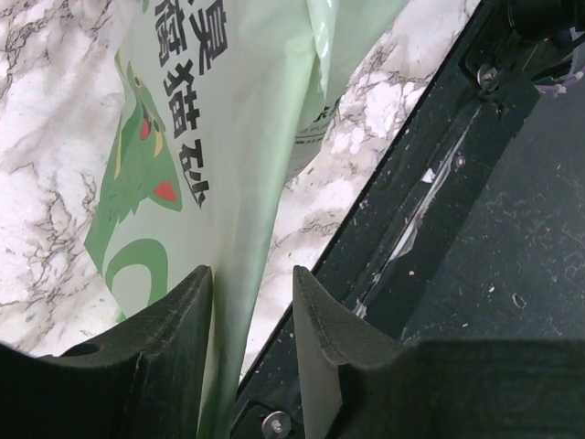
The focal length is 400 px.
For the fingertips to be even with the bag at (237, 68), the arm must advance 4 cm.
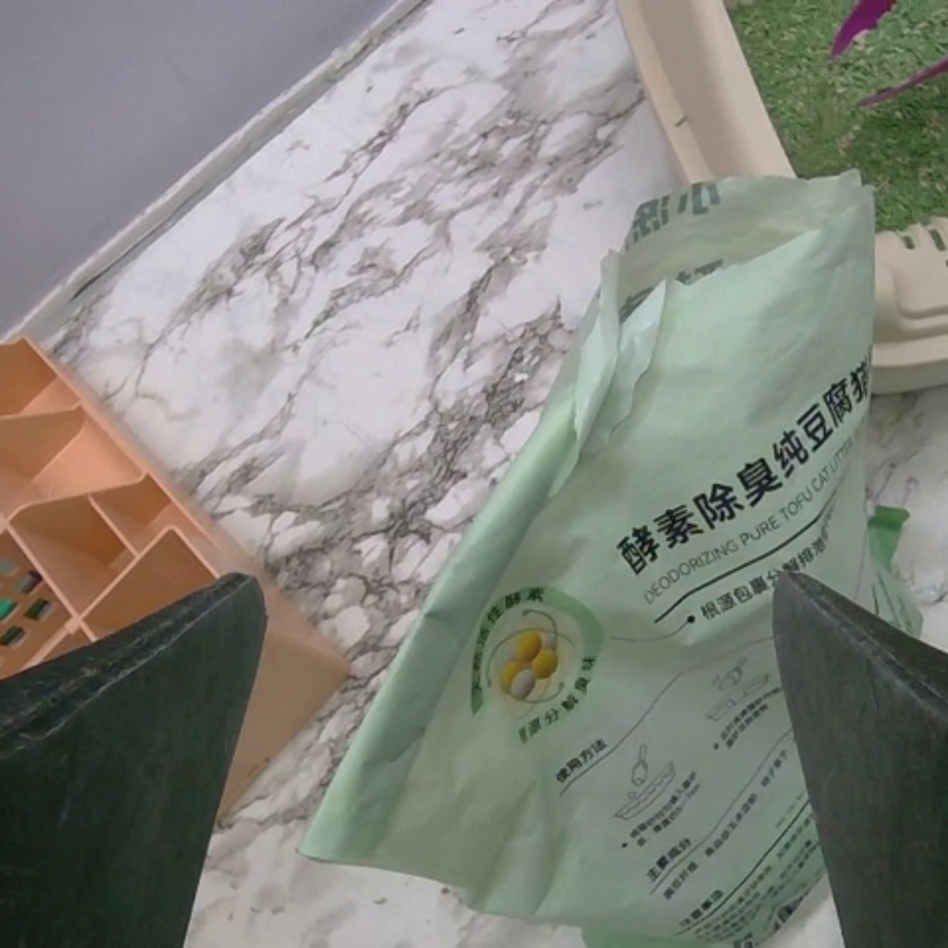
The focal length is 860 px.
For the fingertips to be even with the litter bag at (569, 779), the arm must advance 2 cm.
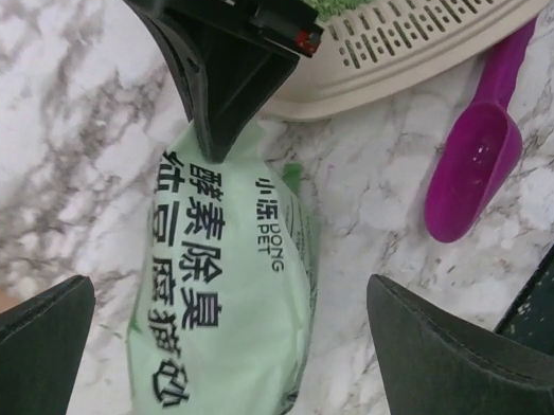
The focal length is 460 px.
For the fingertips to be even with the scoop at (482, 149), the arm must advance 21 cm.
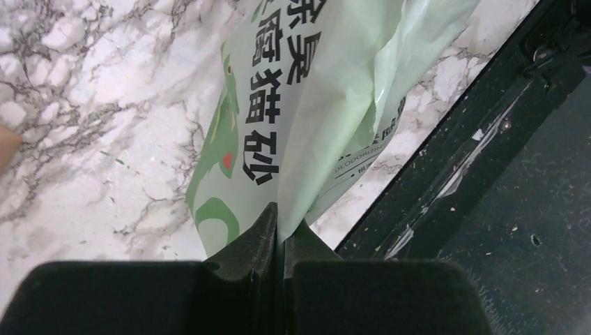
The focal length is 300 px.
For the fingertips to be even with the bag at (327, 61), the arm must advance 1 cm.
